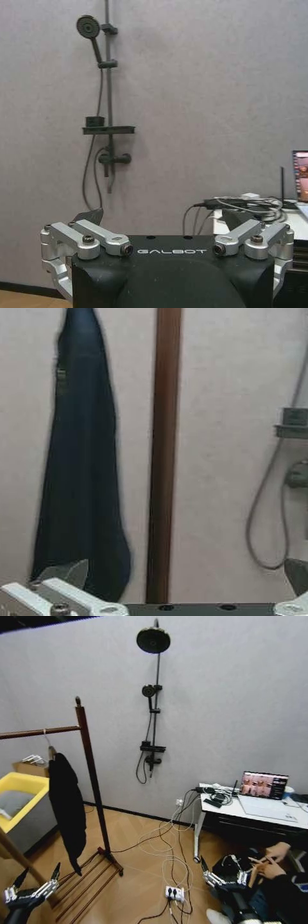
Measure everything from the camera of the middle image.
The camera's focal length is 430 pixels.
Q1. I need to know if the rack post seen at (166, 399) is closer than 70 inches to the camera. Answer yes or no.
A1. yes

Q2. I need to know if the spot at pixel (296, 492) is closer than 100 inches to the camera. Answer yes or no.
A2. yes

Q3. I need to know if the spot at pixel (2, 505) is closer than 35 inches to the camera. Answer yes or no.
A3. no

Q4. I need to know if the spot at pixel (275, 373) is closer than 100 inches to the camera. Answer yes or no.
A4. yes

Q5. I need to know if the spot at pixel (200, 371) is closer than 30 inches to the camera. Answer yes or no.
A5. no

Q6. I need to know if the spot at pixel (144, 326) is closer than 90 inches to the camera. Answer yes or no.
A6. yes

